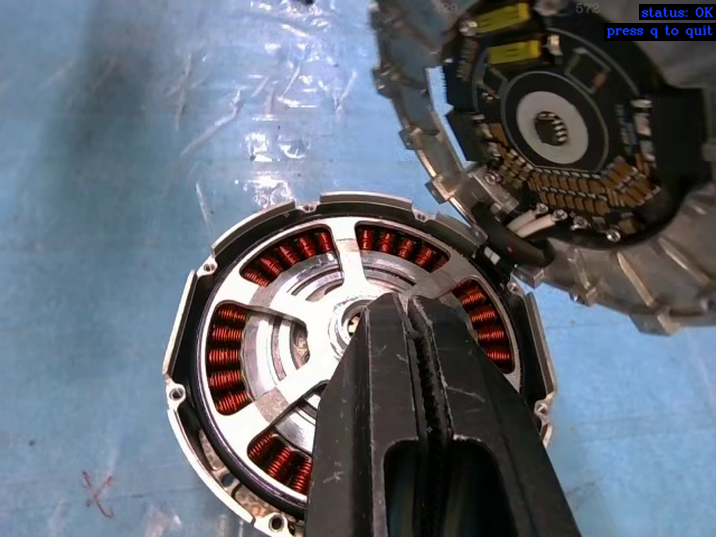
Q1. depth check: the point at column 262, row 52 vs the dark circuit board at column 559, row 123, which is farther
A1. point at column 262, row 52

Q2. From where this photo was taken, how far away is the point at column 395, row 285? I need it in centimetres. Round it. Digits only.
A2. 12

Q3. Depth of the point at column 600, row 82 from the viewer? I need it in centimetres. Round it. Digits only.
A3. 7

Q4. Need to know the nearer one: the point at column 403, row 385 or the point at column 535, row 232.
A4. point at column 403, row 385

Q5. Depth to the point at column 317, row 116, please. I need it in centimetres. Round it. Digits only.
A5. 21

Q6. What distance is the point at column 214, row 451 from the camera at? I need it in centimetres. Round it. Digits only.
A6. 9

